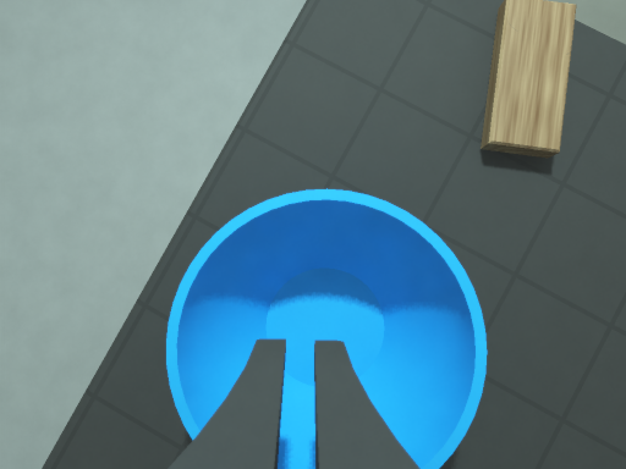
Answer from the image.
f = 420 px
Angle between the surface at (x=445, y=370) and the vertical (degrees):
25
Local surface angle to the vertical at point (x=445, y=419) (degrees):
14
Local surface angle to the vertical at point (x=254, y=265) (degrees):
34
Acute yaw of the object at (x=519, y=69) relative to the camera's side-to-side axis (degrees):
82
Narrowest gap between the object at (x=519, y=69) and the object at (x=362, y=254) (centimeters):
5.0
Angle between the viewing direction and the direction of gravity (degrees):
4
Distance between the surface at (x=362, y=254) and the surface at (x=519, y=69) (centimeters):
8.7
